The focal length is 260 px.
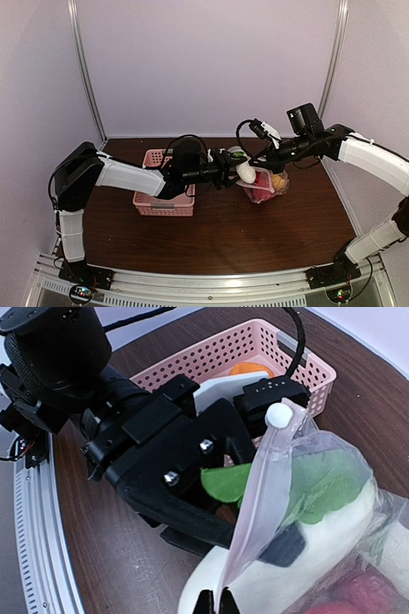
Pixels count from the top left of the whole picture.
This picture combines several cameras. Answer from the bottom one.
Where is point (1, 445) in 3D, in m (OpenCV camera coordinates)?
(-0.571, -0.043, 0.576)

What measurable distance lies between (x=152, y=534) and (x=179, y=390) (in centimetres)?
28.0

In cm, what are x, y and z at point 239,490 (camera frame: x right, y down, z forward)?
(1.5, 1.3, 11.2)

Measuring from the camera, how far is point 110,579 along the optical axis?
1.110 ft

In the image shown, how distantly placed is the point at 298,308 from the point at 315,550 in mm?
668

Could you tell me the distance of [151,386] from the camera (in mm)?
444

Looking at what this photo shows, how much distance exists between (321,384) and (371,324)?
11.76 inches

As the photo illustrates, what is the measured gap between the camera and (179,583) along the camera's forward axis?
1.038ft

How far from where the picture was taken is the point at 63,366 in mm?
130

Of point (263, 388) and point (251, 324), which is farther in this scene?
point (251, 324)

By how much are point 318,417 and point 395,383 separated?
7.76 inches

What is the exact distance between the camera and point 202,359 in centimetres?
44.8

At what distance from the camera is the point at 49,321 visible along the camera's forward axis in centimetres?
10.5

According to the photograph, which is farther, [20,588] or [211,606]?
[20,588]

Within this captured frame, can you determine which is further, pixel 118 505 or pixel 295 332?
pixel 295 332

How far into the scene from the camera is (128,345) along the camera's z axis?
63.9 cm

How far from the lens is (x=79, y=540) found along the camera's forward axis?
0.382 m
